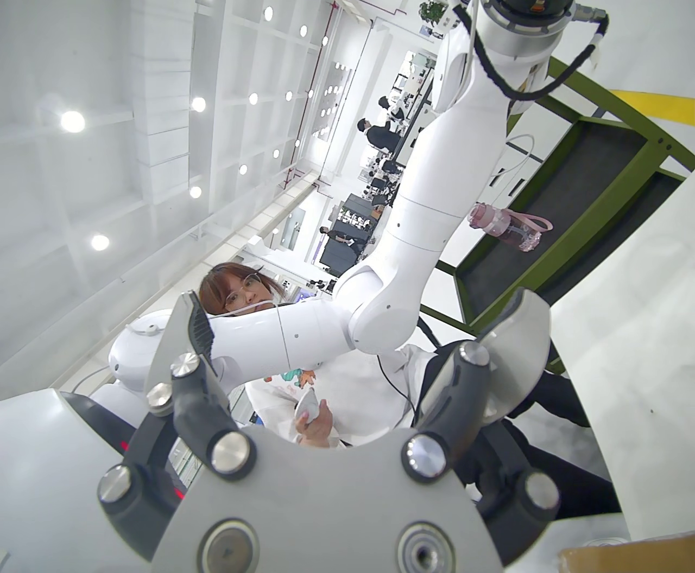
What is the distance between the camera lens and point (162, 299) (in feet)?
15.697

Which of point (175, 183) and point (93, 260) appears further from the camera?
point (175, 183)

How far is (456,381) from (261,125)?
6525 millimetres

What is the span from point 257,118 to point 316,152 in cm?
183.7

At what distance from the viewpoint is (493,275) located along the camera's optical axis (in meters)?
0.810

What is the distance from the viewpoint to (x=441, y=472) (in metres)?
0.051

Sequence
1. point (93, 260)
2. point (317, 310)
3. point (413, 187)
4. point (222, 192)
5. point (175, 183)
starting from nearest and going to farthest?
point (413, 187), point (317, 310), point (93, 260), point (175, 183), point (222, 192)

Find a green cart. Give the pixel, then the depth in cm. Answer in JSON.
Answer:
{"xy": [569, 179], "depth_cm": 63.6}

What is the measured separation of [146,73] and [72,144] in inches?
54.23

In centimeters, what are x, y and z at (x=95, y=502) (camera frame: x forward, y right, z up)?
(16.1, -17.3, -16.6)

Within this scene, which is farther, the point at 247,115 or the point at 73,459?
the point at 247,115

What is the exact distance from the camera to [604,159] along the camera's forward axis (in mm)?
542

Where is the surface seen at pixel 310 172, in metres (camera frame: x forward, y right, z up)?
(6.992, -0.742, 2.667)

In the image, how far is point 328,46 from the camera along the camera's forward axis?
19.763ft

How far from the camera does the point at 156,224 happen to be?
4.414 meters

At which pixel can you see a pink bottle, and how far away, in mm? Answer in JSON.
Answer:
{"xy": [500, 224], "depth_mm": 726}

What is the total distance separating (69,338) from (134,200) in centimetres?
236.6

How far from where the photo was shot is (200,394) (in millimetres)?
70

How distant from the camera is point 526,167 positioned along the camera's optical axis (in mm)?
1275
